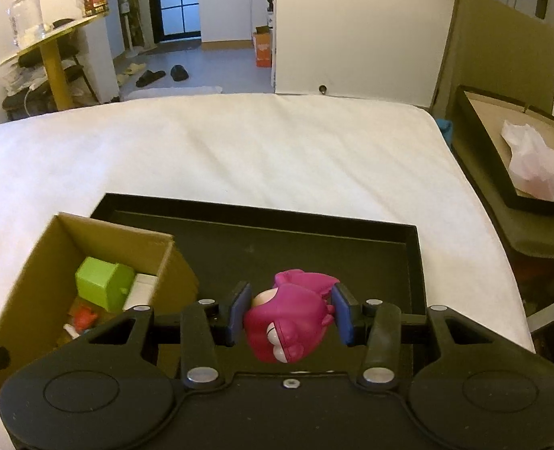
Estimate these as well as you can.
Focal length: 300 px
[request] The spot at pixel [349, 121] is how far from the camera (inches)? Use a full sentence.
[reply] The spot at pixel [349, 121] lies at roughly 21.9 in from the camera.
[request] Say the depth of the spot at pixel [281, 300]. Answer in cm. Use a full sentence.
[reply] The spot at pixel [281, 300] has a depth from the camera of 12.0 cm.
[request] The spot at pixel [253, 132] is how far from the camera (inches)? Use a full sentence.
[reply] In camera coordinates, the spot at pixel [253, 132] has a depth of 20.8 in.
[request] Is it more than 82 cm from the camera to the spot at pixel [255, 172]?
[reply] no
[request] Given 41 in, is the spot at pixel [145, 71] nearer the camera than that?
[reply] no
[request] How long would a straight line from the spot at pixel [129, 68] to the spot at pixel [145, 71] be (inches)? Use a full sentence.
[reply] The spot at pixel [145, 71] lies at a distance from the spot at pixel [129, 68] of about 7.2 in.
